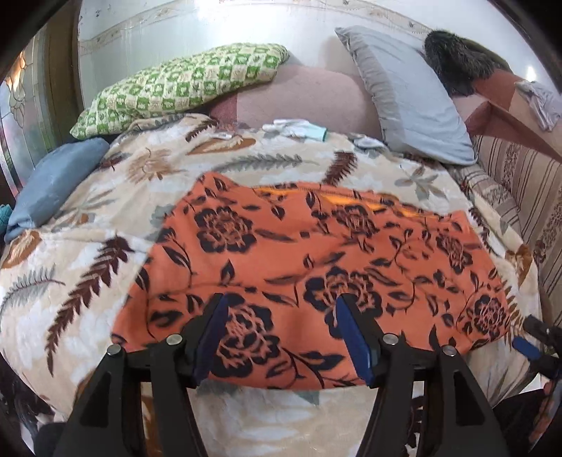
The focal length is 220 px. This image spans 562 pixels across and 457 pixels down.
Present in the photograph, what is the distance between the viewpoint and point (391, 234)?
0.26 metres

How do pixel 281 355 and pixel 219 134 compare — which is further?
pixel 219 134

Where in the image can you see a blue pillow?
(52,183)

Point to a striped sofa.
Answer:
(527,183)

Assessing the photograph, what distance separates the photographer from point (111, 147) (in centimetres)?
39.4

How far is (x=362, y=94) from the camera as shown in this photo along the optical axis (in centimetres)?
49.4

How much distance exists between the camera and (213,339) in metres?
0.09

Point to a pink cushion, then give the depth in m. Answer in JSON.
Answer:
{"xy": [305, 102], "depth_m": 0.509}

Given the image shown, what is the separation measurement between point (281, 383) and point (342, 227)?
187mm

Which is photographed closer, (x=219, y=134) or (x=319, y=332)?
(x=319, y=332)

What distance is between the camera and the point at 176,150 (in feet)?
1.37

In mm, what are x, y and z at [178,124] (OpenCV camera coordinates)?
(-278, -319, 479)

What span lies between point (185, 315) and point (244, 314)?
4.8cm

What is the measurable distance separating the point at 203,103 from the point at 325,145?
0.35 m

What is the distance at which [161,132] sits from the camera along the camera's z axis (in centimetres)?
46.5

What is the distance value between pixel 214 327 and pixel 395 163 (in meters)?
0.55

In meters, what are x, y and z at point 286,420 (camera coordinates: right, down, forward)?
(0.005, 0.145, 0.129)

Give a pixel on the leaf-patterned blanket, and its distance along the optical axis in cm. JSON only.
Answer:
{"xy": [105, 218], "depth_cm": 25.4}

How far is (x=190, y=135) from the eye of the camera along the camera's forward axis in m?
0.47

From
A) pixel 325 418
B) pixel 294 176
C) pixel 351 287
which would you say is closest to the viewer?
pixel 325 418

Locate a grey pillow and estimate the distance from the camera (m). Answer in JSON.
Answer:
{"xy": [407, 98], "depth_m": 0.402}

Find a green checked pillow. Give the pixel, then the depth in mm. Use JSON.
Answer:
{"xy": [183, 84], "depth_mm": 396}

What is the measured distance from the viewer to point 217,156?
407mm
